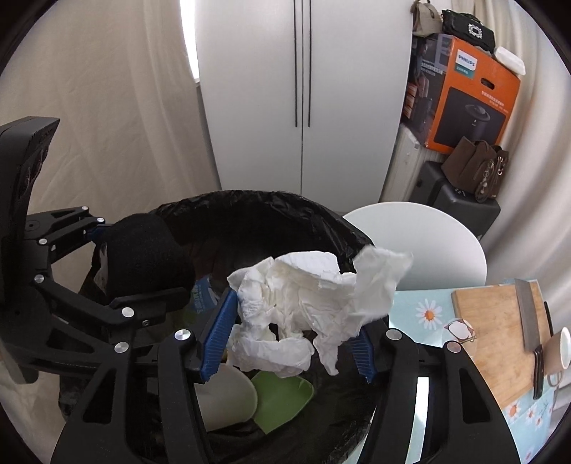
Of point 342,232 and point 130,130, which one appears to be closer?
point 342,232

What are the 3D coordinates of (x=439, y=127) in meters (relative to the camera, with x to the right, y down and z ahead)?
(0.622, -0.442, 0.642)

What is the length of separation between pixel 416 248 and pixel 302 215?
302 millimetres

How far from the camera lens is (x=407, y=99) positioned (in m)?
0.81

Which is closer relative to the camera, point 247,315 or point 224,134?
point 247,315

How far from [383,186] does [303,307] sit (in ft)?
4.38

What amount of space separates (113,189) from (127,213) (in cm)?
10.0

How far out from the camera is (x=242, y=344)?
10.8 centimetres

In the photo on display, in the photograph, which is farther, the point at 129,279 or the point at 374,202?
the point at 374,202

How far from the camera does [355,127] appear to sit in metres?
0.96

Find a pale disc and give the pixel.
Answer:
[228, 396]

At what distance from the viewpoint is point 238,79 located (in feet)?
2.68

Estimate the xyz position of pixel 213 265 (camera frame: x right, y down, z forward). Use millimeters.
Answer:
(-86, 33, 255)

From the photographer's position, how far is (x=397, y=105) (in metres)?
0.83

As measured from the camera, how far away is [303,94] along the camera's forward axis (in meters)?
0.86

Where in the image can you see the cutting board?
[500,336]

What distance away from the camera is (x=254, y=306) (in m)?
0.11

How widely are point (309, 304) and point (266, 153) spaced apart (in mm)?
1144

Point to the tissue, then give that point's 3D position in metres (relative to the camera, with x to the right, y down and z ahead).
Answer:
[314,296], at (0.015, 0.029, 0.105)

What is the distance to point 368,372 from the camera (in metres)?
0.07

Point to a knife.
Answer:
(531, 325)
